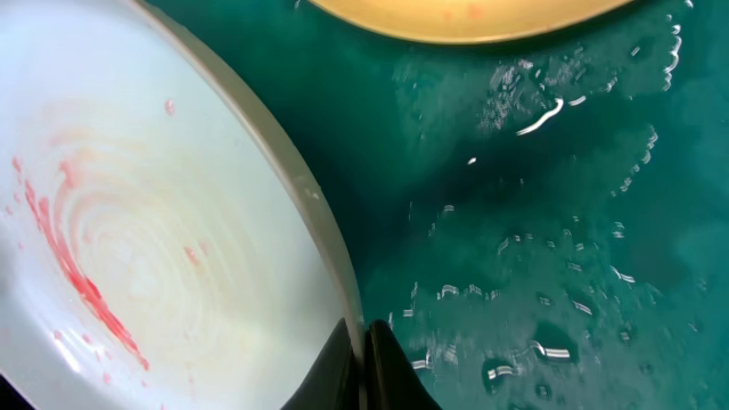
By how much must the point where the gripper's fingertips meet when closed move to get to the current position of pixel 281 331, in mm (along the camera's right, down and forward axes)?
(-23, 3, 14)

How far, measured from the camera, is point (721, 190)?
0.11 meters

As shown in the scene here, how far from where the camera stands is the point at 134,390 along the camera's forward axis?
0.458 feet

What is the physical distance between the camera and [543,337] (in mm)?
138

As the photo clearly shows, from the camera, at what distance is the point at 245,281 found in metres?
0.11

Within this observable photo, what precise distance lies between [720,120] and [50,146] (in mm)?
209

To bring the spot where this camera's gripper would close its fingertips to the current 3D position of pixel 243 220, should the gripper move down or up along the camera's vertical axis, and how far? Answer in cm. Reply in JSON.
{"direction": "up", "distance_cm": 3.0}

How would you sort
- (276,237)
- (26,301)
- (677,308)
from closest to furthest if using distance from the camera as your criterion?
(276,237) < (677,308) < (26,301)

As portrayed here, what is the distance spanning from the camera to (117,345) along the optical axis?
0.442ft

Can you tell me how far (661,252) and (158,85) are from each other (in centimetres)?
16.4

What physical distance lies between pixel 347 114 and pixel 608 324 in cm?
12.4

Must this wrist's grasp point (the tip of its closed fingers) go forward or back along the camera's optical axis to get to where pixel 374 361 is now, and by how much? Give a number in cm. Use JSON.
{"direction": "back", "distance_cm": 2.4}

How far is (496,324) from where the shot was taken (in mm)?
143

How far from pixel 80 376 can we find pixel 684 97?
0.24m

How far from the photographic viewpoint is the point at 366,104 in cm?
14.7

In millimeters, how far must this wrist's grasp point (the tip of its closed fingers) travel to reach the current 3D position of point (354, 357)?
18

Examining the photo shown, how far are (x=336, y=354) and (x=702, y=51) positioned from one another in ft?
0.45

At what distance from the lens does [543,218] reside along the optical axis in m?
0.13

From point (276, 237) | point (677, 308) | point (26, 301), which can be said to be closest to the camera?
point (276, 237)

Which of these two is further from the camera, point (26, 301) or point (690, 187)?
point (26, 301)

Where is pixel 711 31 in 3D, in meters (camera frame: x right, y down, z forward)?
(0.104, -0.051, 0.110)

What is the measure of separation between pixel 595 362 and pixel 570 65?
0.11 meters

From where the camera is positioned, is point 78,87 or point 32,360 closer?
point 78,87

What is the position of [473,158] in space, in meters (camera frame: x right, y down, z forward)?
(0.042, -0.017, 0.137)

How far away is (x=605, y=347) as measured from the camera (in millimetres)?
131

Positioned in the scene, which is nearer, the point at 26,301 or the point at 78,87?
the point at 78,87

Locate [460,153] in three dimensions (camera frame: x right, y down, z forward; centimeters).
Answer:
(3.7, -1.9, 13.8)
